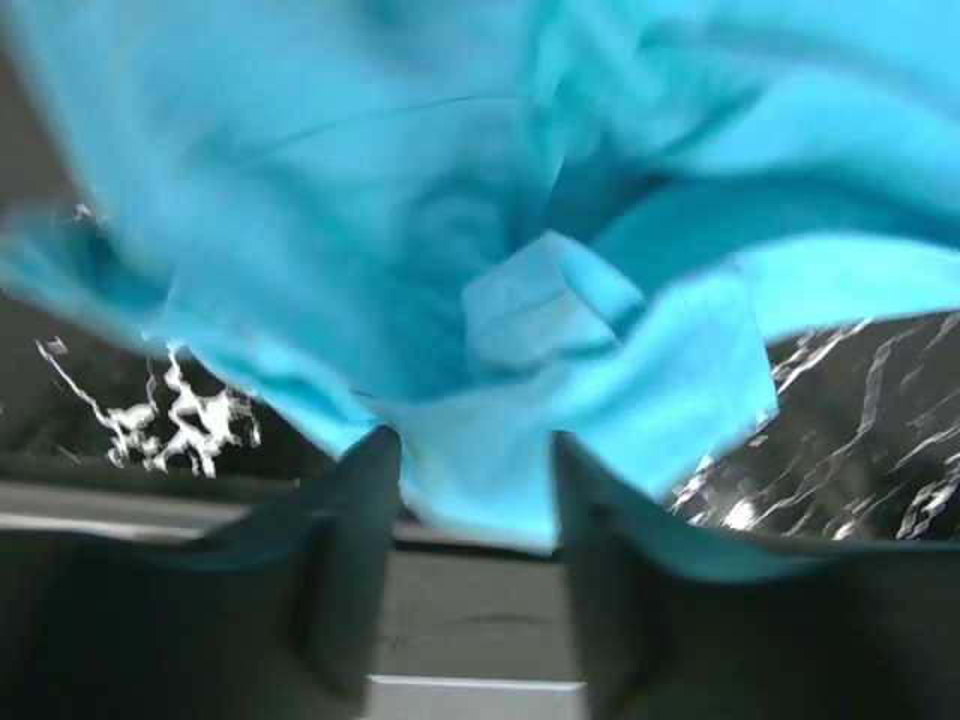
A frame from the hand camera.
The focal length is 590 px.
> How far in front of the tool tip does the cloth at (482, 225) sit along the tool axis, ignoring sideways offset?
Around 3.5 in
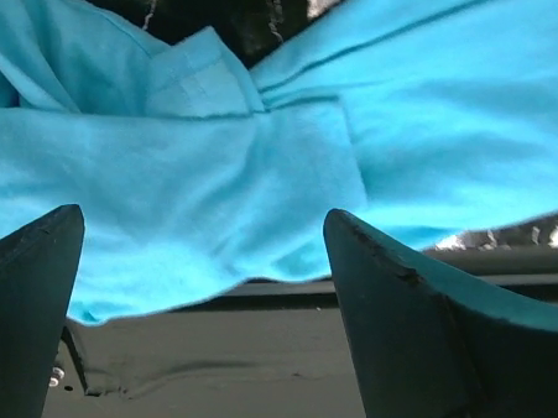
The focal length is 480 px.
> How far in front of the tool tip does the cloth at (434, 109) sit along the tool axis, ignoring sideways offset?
Around 2.6 in
